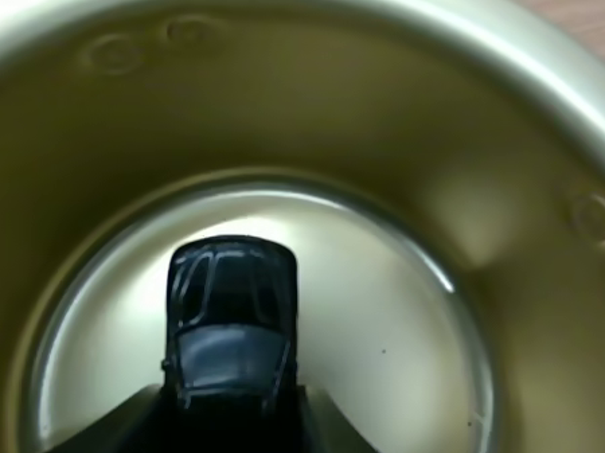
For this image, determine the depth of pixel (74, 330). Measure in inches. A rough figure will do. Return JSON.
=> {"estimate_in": 6}
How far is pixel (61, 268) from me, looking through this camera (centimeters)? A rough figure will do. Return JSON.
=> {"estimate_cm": 14}
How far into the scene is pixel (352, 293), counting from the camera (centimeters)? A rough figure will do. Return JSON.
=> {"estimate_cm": 15}
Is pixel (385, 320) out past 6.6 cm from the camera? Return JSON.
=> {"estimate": true}
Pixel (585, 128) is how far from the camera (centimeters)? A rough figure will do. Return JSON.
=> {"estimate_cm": 9}
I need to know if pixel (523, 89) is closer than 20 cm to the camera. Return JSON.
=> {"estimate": true}
